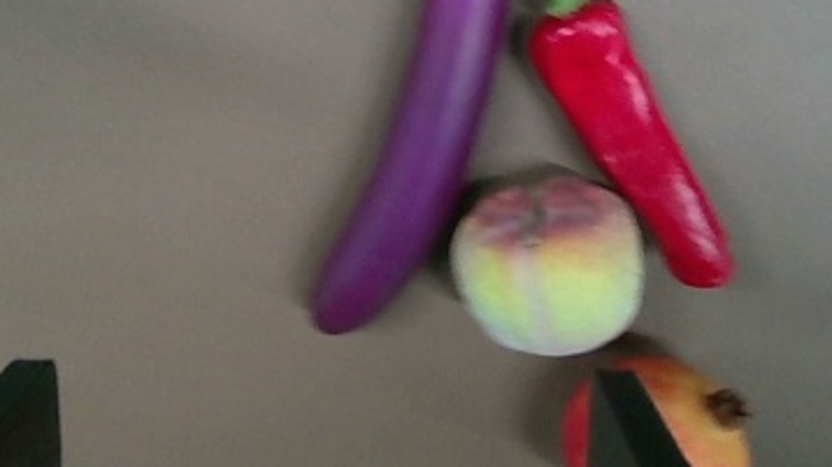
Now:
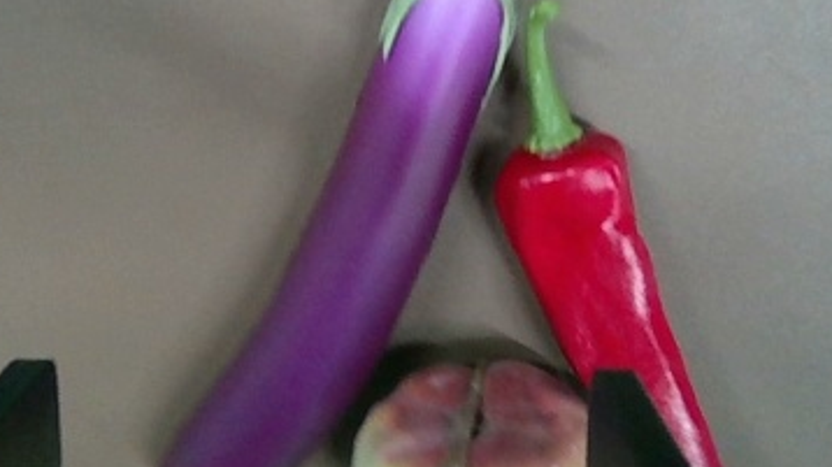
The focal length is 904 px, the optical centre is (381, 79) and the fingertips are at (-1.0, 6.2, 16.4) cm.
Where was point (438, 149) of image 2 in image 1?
[485, 24]
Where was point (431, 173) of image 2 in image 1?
[482, 42]
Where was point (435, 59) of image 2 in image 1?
out of view
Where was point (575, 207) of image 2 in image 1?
[588, 50]
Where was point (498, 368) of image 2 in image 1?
[548, 180]
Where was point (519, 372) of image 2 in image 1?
[564, 180]
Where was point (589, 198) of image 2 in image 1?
[597, 42]
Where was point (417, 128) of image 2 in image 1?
[469, 12]
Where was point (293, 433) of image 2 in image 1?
[408, 246]
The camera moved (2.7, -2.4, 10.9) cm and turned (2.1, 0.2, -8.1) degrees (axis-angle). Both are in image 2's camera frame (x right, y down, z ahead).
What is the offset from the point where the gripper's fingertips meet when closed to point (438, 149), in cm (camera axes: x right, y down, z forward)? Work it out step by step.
In image 1: (485, 24)
Lens distortion: small
Corrected for the turn = (485, 24) rotated by (-2.1, -0.2, 8.1) degrees = (486, 72)
Shift in y = 72 - 149 = -77 px
Pixels from centre = 72 - 79 = -7 px
Depth = (focal length · move down - pixels from centre · move ahead) / shift = (904 · (-2.4) - (-7) · 10.9) / (-77) = (-2169.6 - (-76.3)) / (-77) = -2093.3 / (-77) = 27.2 cm
Right of the camera = (x - centre x) · depth / focal length = (438 - 381) · 27.2 / 904 = 1.7 cm
Down from the camera = (y - centre y) · depth / focal length = (149 - 79) · 27.2 / 904 = 2.1 cm
Offset = (right, down, depth) - fingertips = (1.7, 2.1, 27.2) - (-1.0, 6.2, 16.4) = (2.7, -4.1, 10.8) cm
Would the fingertips close on that exact spot? no
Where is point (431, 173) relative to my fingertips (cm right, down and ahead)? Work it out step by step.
In image 1: (482, 42)
Lens distortion: small
Corrected for the turn = (482, 42) rotated by (-2.1, -0.2, 8.1) degrees = (481, 89)
Shift in y = 89 - 173 = -84 px
Pixels from centre = 89 - 79 = 10 px
Depth = (focal length · move down - pixels from centre · move ahead) / shift = (904 · (-2.4) - 10 · 10.9) / (-84) = (-2169.6 - 109) / (-84) = -2278.6 / (-84) = 27.1 cm
Right of the camera = (x - centre x) · depth / focal length = (431 - 381) · 27.1 / 904 = 1.5 cm
Down from the camera = (y - centre y) · depth / focal length = (173 - 79) · 27.1 / 904 = 2.8 cm
Offset = (right, down, depth) - fingertips = (1.5, 2.8, 27.1) - (-1.0, 6.2, 16.4) = (2.5, -3.4, 10.7) cm
Would the fingertips close on that exact spot? no
